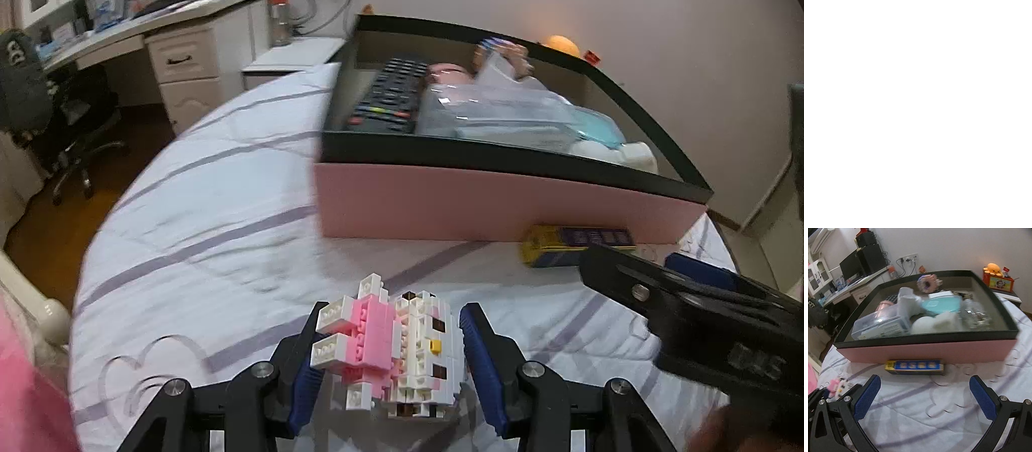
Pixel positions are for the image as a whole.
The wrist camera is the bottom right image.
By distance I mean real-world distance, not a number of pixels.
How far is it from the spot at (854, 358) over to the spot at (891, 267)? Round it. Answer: 132 cm
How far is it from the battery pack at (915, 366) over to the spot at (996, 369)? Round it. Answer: 11 cm
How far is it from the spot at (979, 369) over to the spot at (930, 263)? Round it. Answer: 130 cm
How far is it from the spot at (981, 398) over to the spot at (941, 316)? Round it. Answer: 10 cm
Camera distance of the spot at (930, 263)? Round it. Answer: 102 cm
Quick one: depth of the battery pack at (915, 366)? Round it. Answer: 13 cm
